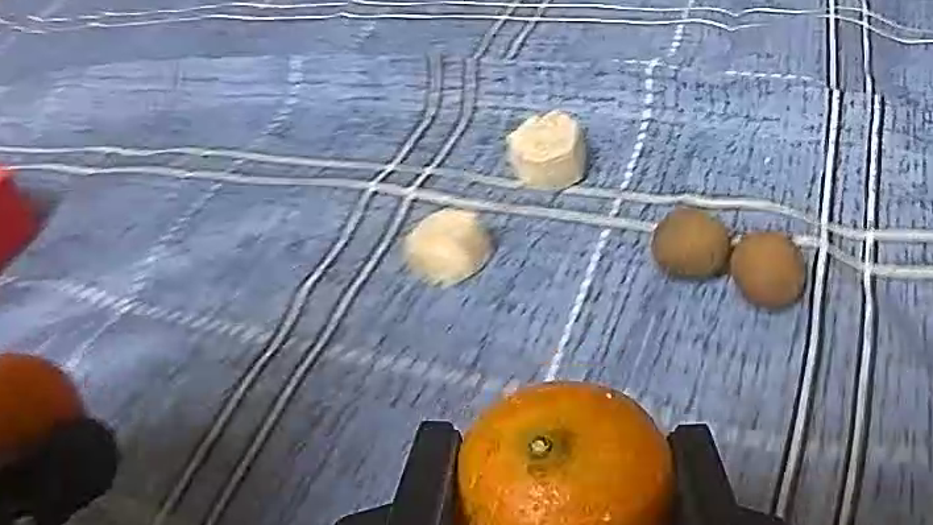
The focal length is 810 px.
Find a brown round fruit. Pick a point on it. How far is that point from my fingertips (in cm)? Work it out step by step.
Where the fingertips would meet: pixel (564, 479), depth: about 12.9 cm
Brown round fruit: pixel (770, 268), depth: about 21.5 cm
Forward = object depth - fingertip depth = 21.5 - 12.9 = 8.6 cm
Right of the fingertips: about 5.6 cm
Down from the fingertips: about -3.3 cm
Distance = sqrt(forward^2 + right^2 + down^2) = sqrt(8.6^2 + 5.6^2 + (-3.3)^2) = 10.8 cm
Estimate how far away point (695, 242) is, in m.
0.225
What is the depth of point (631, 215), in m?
0.259
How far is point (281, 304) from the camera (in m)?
0.246
